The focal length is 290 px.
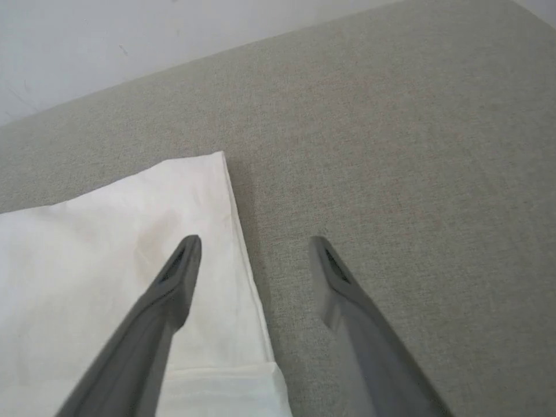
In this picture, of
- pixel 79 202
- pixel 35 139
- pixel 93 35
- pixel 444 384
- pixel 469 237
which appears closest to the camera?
pixel 444 384

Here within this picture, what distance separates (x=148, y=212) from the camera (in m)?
0.217

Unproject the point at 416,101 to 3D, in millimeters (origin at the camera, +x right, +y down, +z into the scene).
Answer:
(118, -92, 248)

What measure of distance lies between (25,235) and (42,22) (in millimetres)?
404

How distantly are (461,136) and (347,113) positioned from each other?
88 millimetres

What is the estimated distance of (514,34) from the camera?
0.300 m

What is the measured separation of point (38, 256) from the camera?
0.718 ft

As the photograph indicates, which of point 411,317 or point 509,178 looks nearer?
point 411,317

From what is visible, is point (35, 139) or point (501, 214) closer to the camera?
point (501, 214)

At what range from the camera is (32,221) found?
0.237 meters

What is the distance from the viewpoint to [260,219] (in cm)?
20.5

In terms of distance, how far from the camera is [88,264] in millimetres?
207

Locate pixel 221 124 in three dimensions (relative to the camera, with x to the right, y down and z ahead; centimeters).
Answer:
(-5.5, -8.0, 26.8)

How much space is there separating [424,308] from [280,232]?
96 mm

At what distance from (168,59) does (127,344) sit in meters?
0.551

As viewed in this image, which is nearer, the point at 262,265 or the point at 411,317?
the point at 411,317

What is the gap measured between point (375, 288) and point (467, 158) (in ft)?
0.393

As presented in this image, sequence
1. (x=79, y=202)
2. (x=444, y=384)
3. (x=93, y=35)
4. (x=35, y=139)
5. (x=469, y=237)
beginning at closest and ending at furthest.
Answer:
(x=444, y=384) → (x=469, y=237) → (x=79, y=202) → (x=35, y=139) → (x=93, y=35)

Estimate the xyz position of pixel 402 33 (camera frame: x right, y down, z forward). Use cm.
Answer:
(13.7, -19.3, 31.6)

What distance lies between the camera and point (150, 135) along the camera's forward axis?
0.920 feet

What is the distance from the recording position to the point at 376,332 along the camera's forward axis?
0.066 meters

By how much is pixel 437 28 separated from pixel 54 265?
44.3 cm

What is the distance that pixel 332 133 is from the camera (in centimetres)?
23.8
